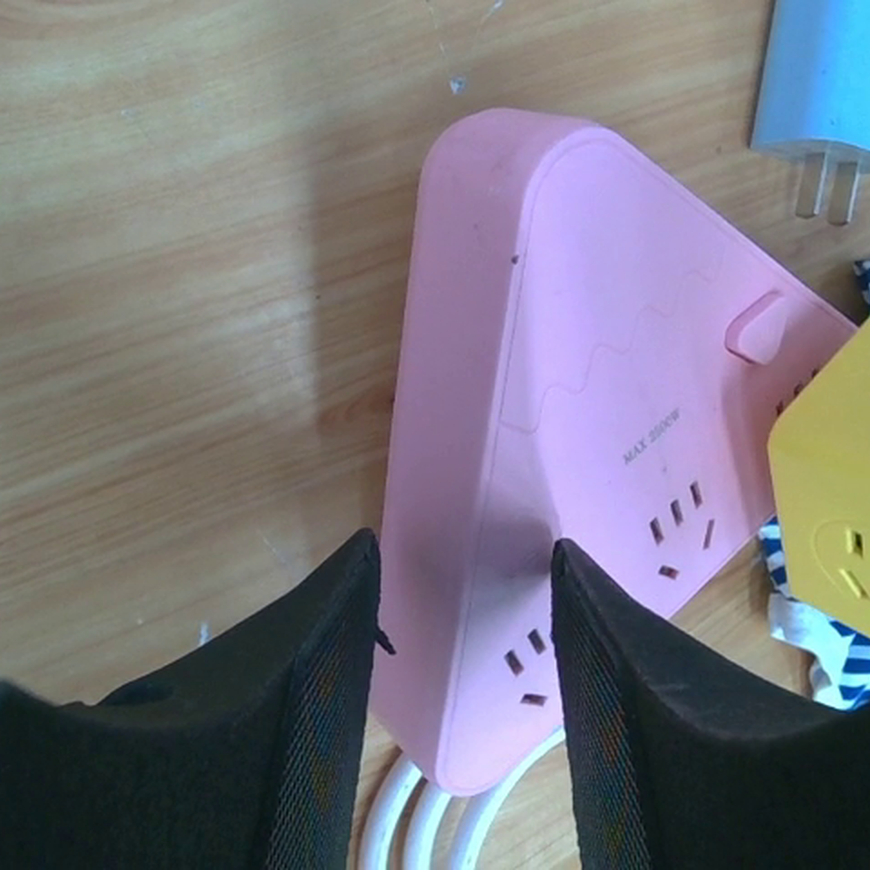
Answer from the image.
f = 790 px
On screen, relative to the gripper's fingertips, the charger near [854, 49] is higher.
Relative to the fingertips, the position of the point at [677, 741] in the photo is lower.
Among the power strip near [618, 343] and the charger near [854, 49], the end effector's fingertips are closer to the power strip.
